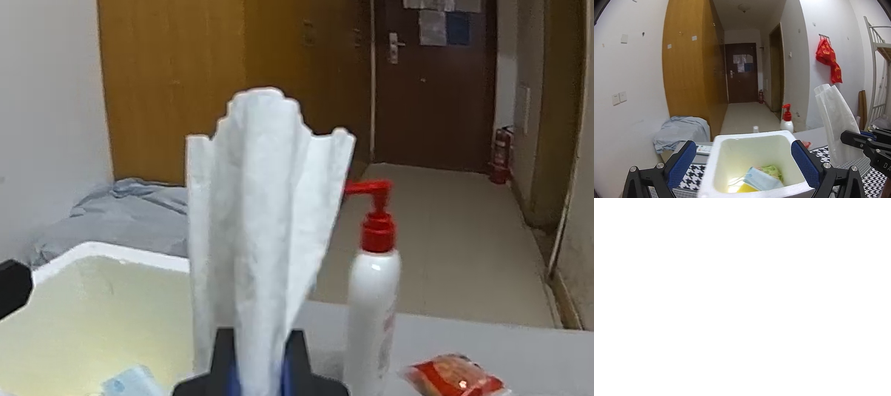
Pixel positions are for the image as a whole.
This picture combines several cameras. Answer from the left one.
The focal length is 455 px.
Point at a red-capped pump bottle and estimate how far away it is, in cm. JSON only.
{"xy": [373, 299], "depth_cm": 33.1}
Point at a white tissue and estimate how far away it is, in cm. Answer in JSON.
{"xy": [265, 240], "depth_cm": 11.1}
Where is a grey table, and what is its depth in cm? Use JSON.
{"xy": [590, 351], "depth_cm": 38.9}
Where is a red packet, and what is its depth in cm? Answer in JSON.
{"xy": [458, 377], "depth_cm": 36.4}
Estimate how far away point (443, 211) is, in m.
2.772
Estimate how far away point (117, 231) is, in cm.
135.8
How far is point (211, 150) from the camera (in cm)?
14.4
